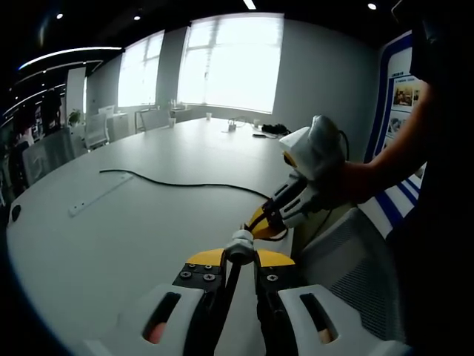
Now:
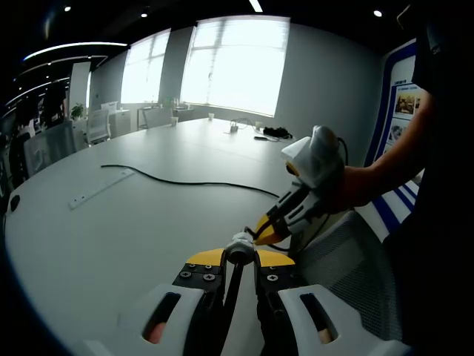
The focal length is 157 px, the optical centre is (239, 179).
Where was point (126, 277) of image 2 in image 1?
[128, 282]
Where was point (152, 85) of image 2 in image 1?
[148, 87]
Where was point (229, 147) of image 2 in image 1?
[228, 146]
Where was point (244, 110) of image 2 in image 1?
[242, 108]
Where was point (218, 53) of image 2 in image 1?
[213, 52]
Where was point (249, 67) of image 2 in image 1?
[245, 65]
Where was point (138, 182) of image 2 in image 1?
[137, 186]
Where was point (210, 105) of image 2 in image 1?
[207, 105]
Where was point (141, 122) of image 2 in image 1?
[139, 124]
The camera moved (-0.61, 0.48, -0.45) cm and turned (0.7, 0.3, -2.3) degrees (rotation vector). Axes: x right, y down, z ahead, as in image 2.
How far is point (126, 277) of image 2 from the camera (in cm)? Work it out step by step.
Same point in image 1: (128, 282)
Lens distortion: too large to triangulate
Depth by eye: about 18.9 cm
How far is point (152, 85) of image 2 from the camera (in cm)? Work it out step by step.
Same point in image 1: (148, 87)
Lens distortion: too large to triangulate
Depth by eye: about 285.2 cm
